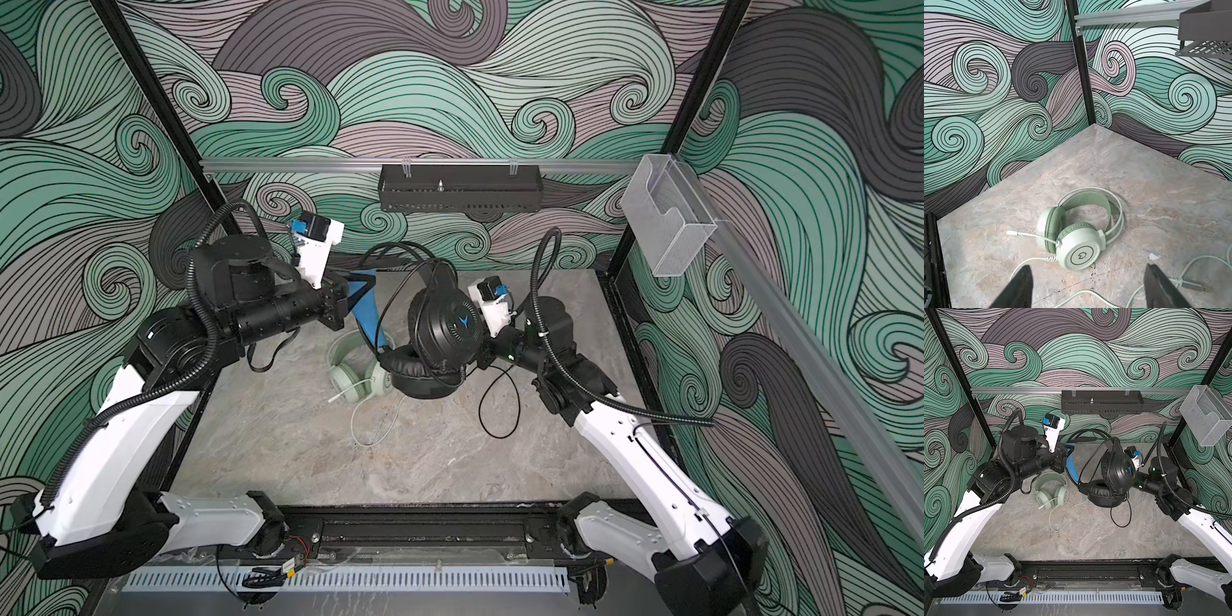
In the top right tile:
How far would the fingers have to move in a straight line to touch the mint-green headphones at (1073, 234) (centimeters)? 30.9 cm
